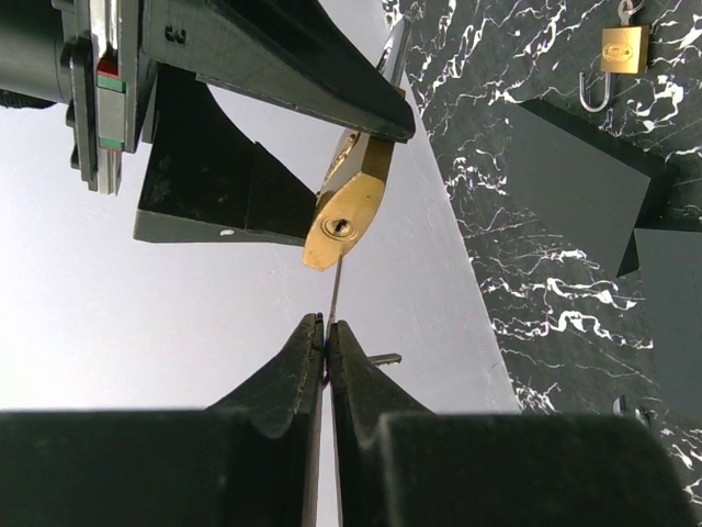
Weighing point (347, 55) against point (94, 289) for camera distance, the nearer is point (347, 55).
The distance between the lens and point (78, 175) is 61.3 cm.
The straight-line distance between point (347, 55) and point (94, 289) is 58.5 cm.
The range from the camera to point (284, 258) is 66.9 cm.
The distance between the lens and point (82, 249) is 61.2 cm.
The distance from the camera to point (290, 238) is 18.7 cm.
The estimated depth of point (287, 280) from the camera is 67.0 cm.
